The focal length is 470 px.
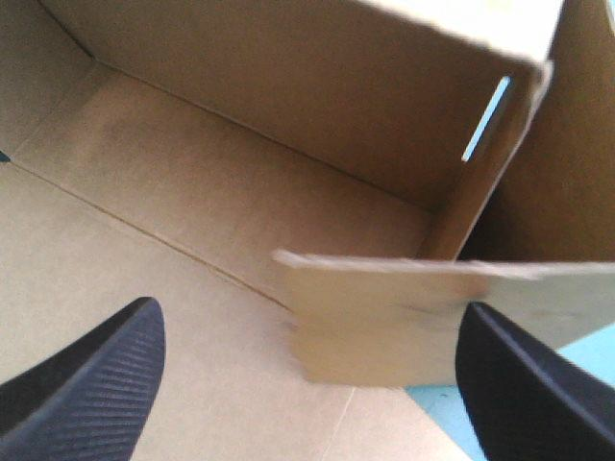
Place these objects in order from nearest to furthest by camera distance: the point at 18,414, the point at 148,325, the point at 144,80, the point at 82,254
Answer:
1. the point at 18,414
2. the point at 148,325
3. the point at 82,254
4. the point at 144,80

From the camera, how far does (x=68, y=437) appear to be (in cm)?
7.7

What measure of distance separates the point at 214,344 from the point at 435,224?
14.8cm

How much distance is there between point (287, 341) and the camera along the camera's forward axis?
27.5 centimetres

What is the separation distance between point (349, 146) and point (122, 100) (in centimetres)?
17.8

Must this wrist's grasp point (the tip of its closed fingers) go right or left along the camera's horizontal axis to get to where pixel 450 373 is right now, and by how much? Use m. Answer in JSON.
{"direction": "right", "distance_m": 0.066}

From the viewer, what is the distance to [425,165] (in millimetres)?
250

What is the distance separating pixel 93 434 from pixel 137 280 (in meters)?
0.213

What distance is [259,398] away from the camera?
26.2 centimetres

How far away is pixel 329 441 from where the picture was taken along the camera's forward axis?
0.830 ft

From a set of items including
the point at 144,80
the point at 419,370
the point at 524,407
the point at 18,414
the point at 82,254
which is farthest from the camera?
the point at 144,80

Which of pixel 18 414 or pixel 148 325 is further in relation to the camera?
pixel 148 325

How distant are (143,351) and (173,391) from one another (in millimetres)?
174

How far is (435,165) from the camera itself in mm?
245

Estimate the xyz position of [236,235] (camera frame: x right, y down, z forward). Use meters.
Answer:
(-0.044, 0.018, 0.302)

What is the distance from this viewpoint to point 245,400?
0.857ft

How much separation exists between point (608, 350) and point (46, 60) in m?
0.399

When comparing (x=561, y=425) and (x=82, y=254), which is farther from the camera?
(x=82, y=254)

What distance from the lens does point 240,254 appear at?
0.296 meters

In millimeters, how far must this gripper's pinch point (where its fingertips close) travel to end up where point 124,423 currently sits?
47

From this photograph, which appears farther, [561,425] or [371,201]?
[371,201]

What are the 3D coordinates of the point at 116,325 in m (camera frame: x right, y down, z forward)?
(-0.040, 0.025, 0.101)

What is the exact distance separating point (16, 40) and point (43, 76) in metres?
0.031

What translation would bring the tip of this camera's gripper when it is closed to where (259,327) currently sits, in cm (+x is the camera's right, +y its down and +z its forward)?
(-2.8, 3.8, 15.5)

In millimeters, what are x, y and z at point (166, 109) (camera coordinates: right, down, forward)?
(-100, -71, 343)

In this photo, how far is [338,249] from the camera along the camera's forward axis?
29.7 cm

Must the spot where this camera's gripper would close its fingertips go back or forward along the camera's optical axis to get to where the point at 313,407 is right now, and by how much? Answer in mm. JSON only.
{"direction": "forward", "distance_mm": 137}
